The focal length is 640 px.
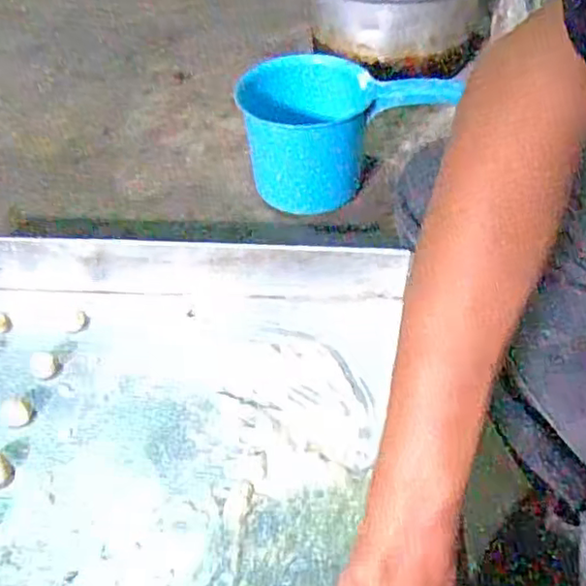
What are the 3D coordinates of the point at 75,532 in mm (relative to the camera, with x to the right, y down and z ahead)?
(-152, 166, 446)

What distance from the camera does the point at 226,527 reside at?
445 mm

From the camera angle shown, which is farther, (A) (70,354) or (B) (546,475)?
(A) (70,354)

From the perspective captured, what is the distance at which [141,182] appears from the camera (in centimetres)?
73.5

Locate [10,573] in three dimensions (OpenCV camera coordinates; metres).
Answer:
(-0.188, 0.187, 0.426)

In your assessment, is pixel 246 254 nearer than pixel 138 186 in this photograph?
Yes

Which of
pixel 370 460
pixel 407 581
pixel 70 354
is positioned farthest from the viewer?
pixel 70 354

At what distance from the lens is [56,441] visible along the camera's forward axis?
1.625ft

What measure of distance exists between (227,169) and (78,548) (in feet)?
1.46

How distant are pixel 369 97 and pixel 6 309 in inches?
15.73

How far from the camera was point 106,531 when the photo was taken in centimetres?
44.6

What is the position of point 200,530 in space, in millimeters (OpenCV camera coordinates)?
(-64, 164, 444)

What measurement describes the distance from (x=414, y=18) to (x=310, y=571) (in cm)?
63.0

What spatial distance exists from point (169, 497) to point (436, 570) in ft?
0.76

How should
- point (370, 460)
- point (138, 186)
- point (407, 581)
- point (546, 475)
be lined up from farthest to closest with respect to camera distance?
point (138, 186) > point (370, 460) > point (546, 475) > point (407, 581)

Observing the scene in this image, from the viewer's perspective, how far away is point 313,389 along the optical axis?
20.67 inches

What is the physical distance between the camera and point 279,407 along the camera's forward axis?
1.682 feet

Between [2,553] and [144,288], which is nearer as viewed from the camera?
[2,553]

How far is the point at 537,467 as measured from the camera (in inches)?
17.17

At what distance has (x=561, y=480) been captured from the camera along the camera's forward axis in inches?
16.78

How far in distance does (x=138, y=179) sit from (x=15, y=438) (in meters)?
0.34

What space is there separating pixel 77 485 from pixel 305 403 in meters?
0.18

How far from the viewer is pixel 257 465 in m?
0.47
